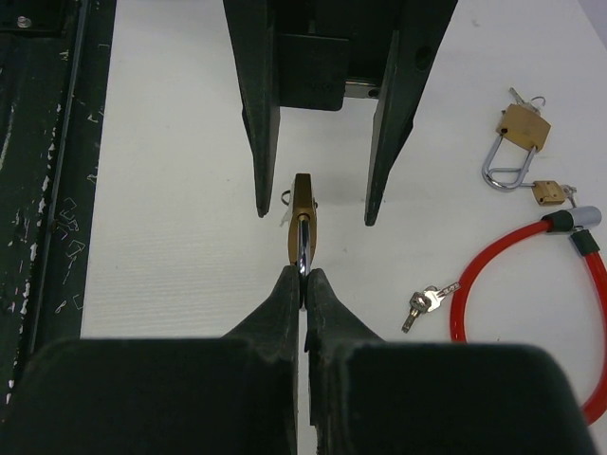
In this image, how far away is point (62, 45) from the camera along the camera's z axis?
1.387 feet

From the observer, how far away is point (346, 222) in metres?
0.380

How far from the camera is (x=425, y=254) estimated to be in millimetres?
377

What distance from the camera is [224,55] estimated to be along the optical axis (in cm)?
45.0

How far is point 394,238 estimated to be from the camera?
38.0cm

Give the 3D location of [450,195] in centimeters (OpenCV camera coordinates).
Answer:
(15.9, -4.0, 40.9)

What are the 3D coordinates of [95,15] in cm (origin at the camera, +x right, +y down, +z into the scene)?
(-26.5, -27.1, 46.0)

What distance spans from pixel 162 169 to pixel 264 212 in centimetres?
22.7

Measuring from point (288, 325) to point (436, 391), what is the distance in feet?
0.198

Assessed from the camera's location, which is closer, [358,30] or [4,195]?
[358,30]

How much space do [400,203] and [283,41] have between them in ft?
0.817

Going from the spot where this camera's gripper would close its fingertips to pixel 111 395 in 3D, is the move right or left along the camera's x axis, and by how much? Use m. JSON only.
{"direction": "left", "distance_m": 0.016}

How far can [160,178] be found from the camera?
374mm

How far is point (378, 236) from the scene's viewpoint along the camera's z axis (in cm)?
37.8

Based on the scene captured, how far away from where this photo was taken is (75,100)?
0.416m

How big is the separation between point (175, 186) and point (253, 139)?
0.220 m

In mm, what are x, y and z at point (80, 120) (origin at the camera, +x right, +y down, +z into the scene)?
(-251, -123, 407)

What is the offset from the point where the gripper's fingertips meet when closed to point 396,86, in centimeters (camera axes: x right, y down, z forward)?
(4.2, -8.4, 1.8)

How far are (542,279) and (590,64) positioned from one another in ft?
1.201

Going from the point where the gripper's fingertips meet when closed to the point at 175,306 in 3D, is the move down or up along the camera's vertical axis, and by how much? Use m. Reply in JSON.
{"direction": "down", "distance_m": 0.047}

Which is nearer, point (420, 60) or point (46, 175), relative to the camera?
point (420, 60)

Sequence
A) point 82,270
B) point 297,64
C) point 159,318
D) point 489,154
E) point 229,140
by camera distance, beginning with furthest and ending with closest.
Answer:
point 489,154 → point 229,140 → point 82,270 → point 159,318 → point 297,64

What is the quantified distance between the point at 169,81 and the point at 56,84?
0.389 feet

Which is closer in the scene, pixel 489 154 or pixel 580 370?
pixel 580 370

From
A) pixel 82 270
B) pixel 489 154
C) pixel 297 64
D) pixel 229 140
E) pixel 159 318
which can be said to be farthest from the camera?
pixel 489 154

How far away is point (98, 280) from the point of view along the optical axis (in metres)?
0.326

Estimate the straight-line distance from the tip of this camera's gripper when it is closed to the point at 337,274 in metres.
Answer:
0.210
